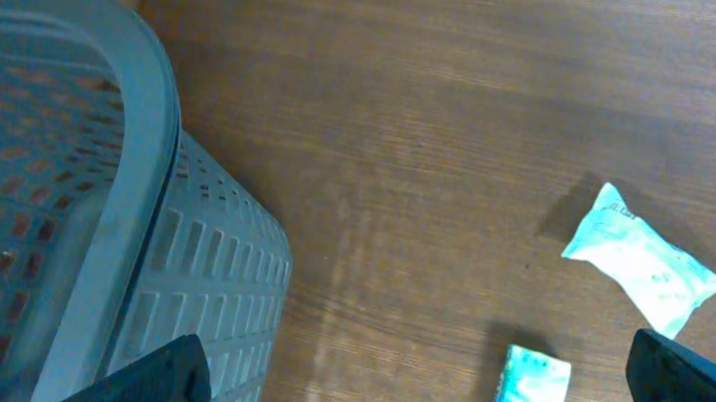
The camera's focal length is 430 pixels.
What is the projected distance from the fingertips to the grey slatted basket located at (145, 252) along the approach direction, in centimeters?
6
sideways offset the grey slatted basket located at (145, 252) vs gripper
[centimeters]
10 left
